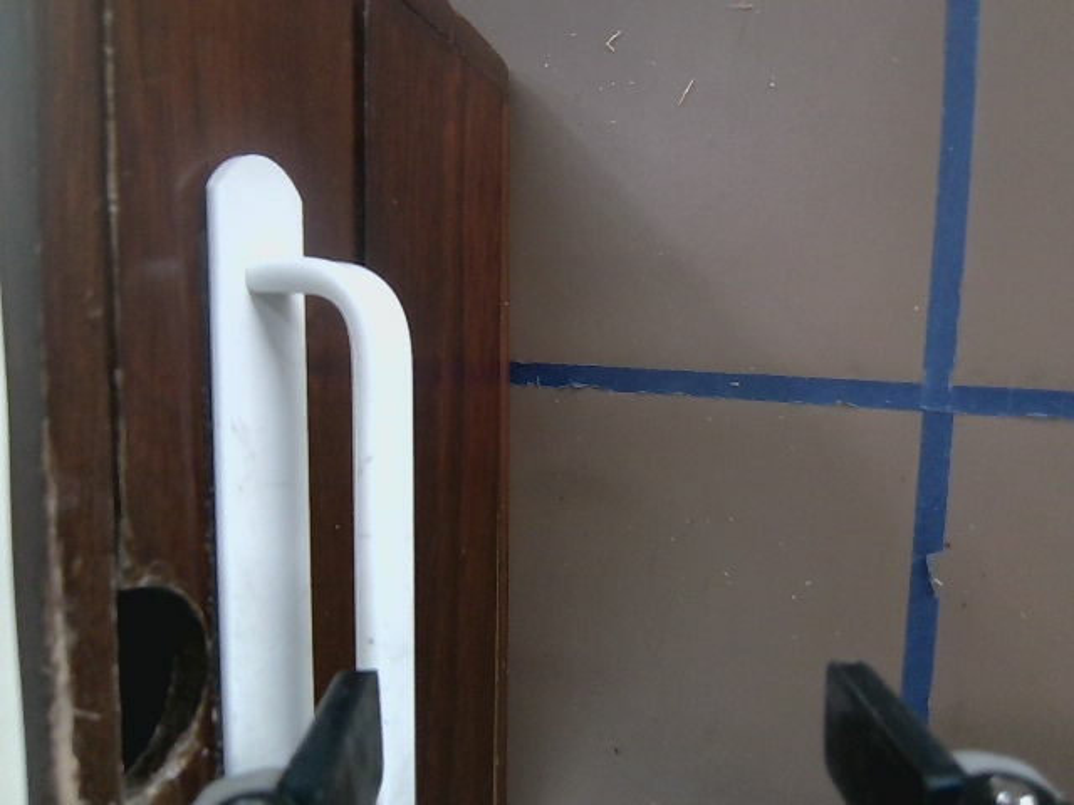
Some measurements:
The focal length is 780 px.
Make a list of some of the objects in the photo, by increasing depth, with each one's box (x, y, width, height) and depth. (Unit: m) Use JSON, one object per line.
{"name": "white door handle", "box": [208, 156, 206, 649], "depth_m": 0.161}
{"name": "brown wooden door", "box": [30, 0, 477, 805], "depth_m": 0.220}
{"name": "blue tape", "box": [923, 0, 57, 408], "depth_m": 0.263}
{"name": "blue tape", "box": [948, 386, 126, 33], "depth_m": 0.268}
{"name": "blue tape", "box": [903, 413, 50, 306], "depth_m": 0.272}
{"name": "blue tape", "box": [510, 362, 410, 49], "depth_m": 0.278}

